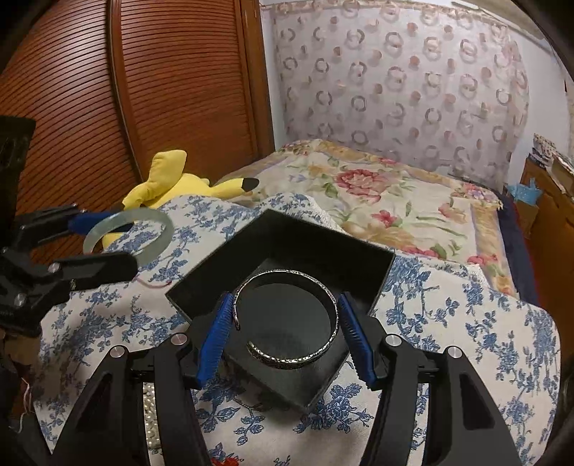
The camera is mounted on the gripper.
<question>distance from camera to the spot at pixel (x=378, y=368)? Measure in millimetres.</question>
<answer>Depth: 63 mm.</answer>
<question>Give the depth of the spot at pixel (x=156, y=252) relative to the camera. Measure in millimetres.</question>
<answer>Roughly 114 mm.</answer>
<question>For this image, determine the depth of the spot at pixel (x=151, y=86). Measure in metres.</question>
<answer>I'd say 0.580 m.</answer>
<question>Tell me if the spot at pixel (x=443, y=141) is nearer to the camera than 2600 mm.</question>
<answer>yes</answer>
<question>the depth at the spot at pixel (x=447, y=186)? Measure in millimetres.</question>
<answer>Approximately 887 mm.</answer>
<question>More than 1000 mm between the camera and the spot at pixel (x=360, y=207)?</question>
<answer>no</answer>
